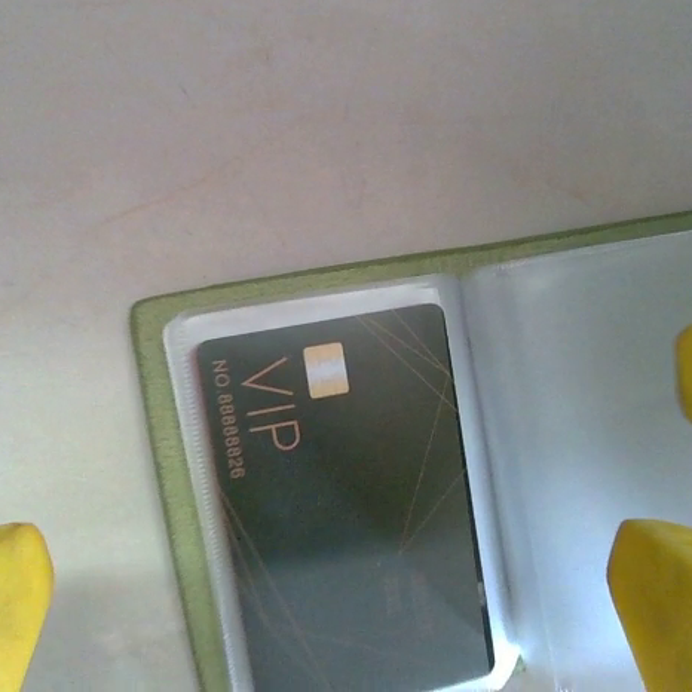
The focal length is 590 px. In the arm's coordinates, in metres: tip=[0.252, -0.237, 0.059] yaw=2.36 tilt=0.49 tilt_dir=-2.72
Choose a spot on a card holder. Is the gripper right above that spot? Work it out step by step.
Card holder: at (173, 469)
Where the gripper would land: (299, 498)
Gap right in the image ≈ -0.027 m
Gap up in the image ≈ 0.006 m
Image right, in the arm's axes = (cos(yaw), sin(yaw)) = (cos(2.36), sin(2.36)) = (-0.710, 0.704)
Image up, in the arm's axes = (-sin(yaw), cos(yaw)) = (-0.704, -0.710)
Move = gap right × image right + gap up × image up = -0.027 × (-0.710, 0.704) + 0.006 × (-0.704, -0.710) = (0.015, -0.023) m
New position = tip + move = (0.252, -0.237) + (0.015, -0.023) = (0.267, -0.260) m
Distance to move = √(0.015² + (-0.023)²) = 0.027 m
Lined up (within 0.02 m)? 0.027 ≥ 0.02, so no
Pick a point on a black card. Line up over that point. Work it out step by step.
Black card: at (340, 484)
Where the gripper would land: (299, 498)
Gap right in the image ≈ 0.009 m
Gap up in the image ≈ 0.004 m
Image right, in the arm's axes = (cos(yaw), sin(yaw)) = (cos(2.36), sin(2.36)) = (-0.710, 0.704)
Image up, in the arm's axes = (-sin(yaw), cos(yaw)) = (-0.704, -0.710)
Move = gap right × image right + gap up × image up = 0.009 × (-0.710, 0.704) + 0.004 × (-0.704, -0.710) = (-0.009, 0.003) m
New position = tip + move = (0.252, -0.237) + (-0.009, 0.003) = (0.243, -0.234) m
Distance to move = √((-0.009)² + 0.003²) = 0.009 m
Already lined up (within 0.02 m)? 0.009 < 0.02, so yes
